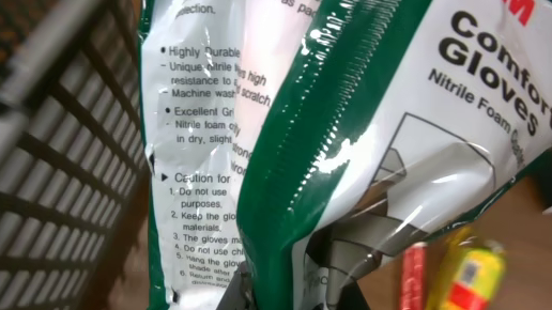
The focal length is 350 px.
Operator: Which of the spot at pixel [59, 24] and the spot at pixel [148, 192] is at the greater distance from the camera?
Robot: The spot at pixel [148, 192]
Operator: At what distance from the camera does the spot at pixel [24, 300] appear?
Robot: 27.3 cm
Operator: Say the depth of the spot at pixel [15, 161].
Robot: 20.2 cm
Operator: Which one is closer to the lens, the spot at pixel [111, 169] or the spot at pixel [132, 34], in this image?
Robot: The spot at pixel [132, 34]
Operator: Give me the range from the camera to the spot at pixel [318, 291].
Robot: 7.3 cm
